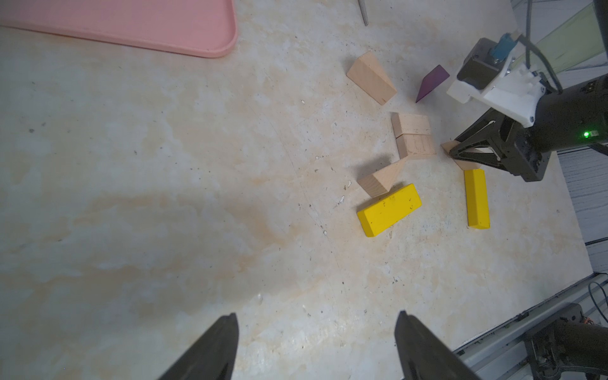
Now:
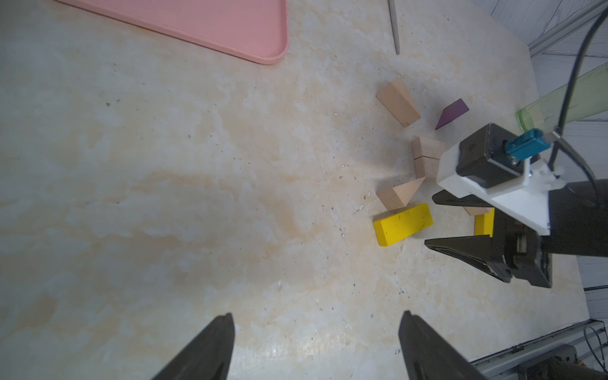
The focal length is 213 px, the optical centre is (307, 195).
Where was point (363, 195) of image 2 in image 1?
[342, 186]
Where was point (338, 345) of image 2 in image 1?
[332, 348]
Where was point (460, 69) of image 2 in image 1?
[438, 32]
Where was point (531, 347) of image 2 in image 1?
[536, 312]
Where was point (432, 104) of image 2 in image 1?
[410, 75]
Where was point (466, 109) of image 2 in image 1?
[447, 75]
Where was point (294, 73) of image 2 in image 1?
[250, 63]
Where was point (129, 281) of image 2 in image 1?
[85, 324]
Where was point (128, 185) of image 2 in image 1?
[69, 218]
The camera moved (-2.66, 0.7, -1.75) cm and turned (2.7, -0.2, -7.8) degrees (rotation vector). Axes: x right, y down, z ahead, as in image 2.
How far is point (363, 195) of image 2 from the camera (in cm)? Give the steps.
In image 1: (342, 186)
Lens distortion: small
Corrected for the turn = (342, 186) rotated by (-2.7, 0.2, 7.8) degrees = (343, 201)
Shift in x = 343 − 363 = -20 px
Pixels from centre = 343 − 307 = 36 px
Depth = (focal length × move right − pixels from centre × move ahead) / shift = (213 × (-2.66) − 36 × (-1.75)) / (-20) = (-566.58 − (-63)) / (-20) = -503.58 / (-20) = 25.2 cm
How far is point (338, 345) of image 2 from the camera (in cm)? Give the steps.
In image 1: (332, 348)
Lens distortion: small, but non-square pixels can throw off triangulation
Depth by eye ≈ 21.4 cm
